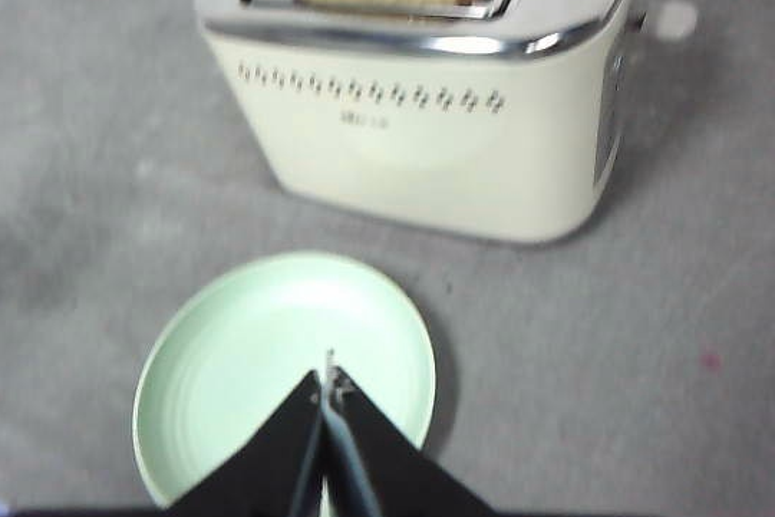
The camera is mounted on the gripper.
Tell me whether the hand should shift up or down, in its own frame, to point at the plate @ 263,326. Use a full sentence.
In the end effector's frame, pointing straight at the plate @ 263,326 requires the gripper to move down.

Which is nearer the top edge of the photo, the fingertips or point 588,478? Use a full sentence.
The fingertips are nearer the top of the photo than point 588,478.

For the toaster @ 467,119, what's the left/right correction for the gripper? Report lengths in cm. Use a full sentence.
Centering the tool tip on the toaster @ 467,119 calls for a sideways translation of 7.7 cm right.

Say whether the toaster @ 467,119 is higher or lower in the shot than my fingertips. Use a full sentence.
The toaster @ 467,119 is higher in the shot.

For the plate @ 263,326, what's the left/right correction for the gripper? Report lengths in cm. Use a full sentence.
Centering the tool tip on the plate @ 263,326 calls for a sideways translation of 4.4 cm left.

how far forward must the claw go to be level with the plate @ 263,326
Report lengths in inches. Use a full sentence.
The plate @ 263,326 lies ahead of the gripper tips, along the gripper axis, by 11.4 in.

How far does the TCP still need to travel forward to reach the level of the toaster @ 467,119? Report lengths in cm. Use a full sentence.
In the gripper's forward direction, the gap from the tips to the toaster @ 467,119 measures 24.0 cm.

